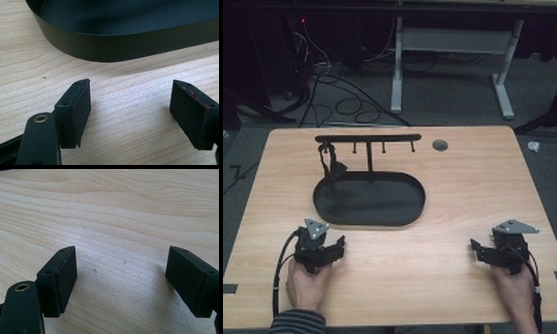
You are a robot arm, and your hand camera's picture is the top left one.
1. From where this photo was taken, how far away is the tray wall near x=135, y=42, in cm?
It's 10.9 cm away.
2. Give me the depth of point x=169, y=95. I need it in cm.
The depth is 10.9 cm.
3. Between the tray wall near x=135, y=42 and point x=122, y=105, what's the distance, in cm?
That's roughly 4.7 cm.
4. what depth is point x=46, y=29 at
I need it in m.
It's about 0.122 m away.
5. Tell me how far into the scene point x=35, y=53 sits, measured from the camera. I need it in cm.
It's 13.4 cm away.
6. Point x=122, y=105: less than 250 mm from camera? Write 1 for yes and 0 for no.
1
